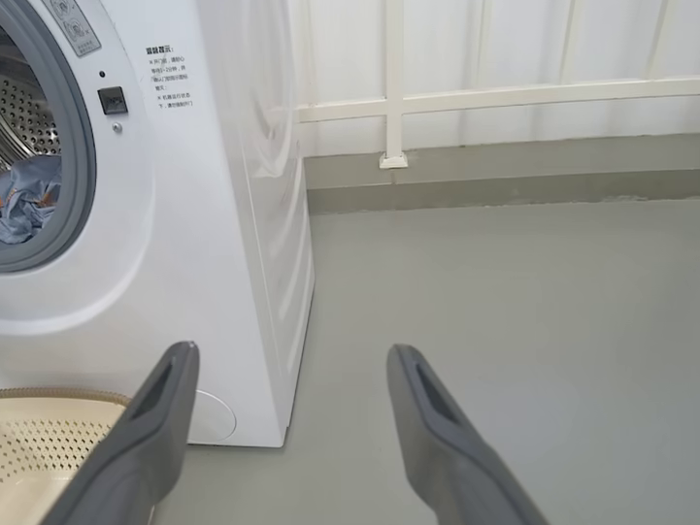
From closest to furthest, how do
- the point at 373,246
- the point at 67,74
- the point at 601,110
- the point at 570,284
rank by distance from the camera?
the point at 67,74 → the point at 570,284 → the point at 373,246 → the point at 601,110

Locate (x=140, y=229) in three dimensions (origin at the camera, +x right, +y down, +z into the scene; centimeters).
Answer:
(-20.3, -3.2, 43.9)

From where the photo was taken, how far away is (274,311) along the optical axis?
0.549 metres

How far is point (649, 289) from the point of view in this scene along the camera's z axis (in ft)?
2.869

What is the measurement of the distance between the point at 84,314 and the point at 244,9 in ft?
1.171

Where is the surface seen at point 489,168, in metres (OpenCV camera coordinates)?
(0.340, -0.230, 1.237)

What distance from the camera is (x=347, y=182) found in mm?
1207

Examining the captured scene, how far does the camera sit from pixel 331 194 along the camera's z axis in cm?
119.8

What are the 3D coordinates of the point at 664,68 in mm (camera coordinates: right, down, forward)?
(725, -450, 1204)

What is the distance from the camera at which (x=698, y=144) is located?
4.167 feet

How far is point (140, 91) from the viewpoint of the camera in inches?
14.75

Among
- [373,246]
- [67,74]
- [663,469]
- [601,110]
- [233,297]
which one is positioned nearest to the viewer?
[67,74]

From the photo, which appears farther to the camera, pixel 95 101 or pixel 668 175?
pixel 668 175

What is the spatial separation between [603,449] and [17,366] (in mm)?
713

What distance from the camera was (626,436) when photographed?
1.993 feet

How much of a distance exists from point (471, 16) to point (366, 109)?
1.005 ft

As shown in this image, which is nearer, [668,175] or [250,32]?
[250,32]

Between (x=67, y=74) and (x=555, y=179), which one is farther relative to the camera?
(x=555, y=179)

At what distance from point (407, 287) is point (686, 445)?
0.469m

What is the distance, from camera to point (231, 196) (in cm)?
40.7

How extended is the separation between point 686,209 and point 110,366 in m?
1.204

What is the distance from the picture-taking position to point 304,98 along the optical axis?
1213 mm

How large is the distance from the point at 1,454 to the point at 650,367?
0.889 metres
